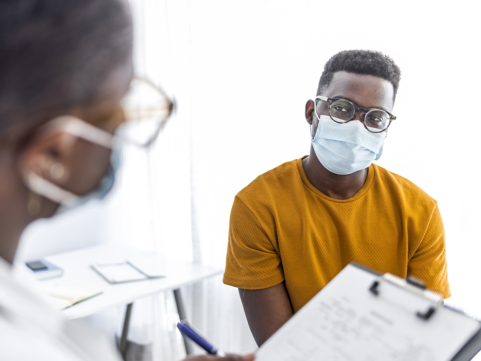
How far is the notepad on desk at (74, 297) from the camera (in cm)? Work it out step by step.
Edge pixels: (39, 286), (102, 292)
True size across the line of sight ≈ 22.4 cm
Size in pixels = √((102 - 39)² + (292 - 286)²) = 63 px
Focal length ≈ 420 px
Depth = focal length · true size / size in pixels = 420 · 22.4 / 63 = 149.3 cm
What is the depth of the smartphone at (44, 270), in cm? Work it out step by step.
Edge pixels: (25, 263), (63, 273)
True size across the line of sight ≈ 16.4 cm
Size in pixels = √((63 - 25)² + (273 - 263)²) = 39 px
Depth = focal length · true size / size in pixels = 420 · 16.4 / 39 = 176.6 cm
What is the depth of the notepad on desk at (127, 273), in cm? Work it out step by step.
Edge pixels: (91, 265), (165, 276)
True size across the line of sight ≈ 31.2 cm
Size in pixels = √((165 - 91)² + (276 - 265)²) = 75 px
Depth = focal length · true size / size in pixels = 420 · 31.2 / 75 = 174.7 cm
